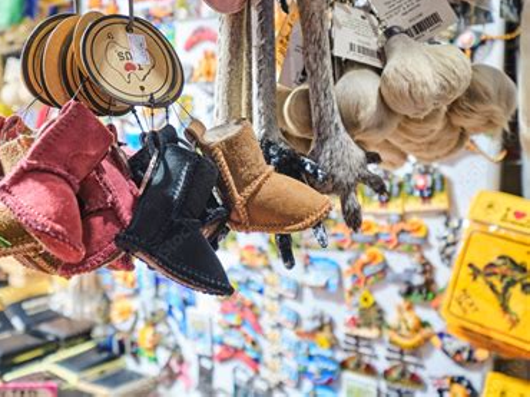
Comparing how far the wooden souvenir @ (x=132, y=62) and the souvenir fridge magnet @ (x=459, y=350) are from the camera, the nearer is the wooden souvenir.
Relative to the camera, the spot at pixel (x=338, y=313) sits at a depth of 57.0 inches.
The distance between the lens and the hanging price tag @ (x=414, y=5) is 38.5 inches.
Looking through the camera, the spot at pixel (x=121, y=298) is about 71.1 inches away.
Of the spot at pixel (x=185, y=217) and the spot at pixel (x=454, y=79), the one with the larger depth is the spot at pixel (x=454, y=79).
